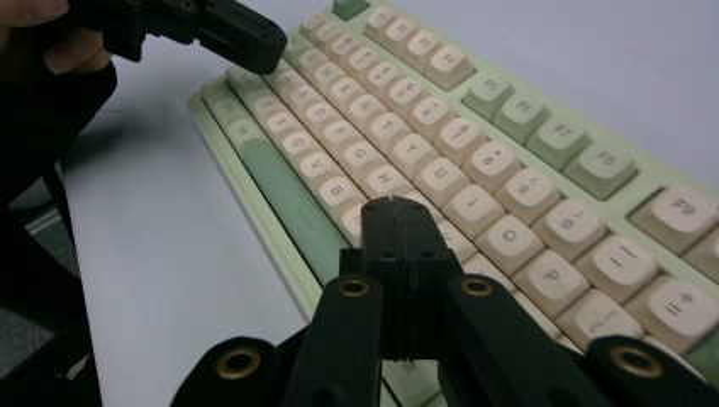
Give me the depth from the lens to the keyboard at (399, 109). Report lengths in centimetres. Maybe 17.5 cm.
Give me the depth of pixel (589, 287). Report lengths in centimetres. Maybe 11.8 cm.
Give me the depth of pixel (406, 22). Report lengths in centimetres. Maybe 19.9 cm.
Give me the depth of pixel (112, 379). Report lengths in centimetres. Maybe 16.4 cm.
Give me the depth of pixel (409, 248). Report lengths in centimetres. Maybe 8.2 cm.
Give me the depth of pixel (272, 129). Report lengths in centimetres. Maybe 18.8 cm.
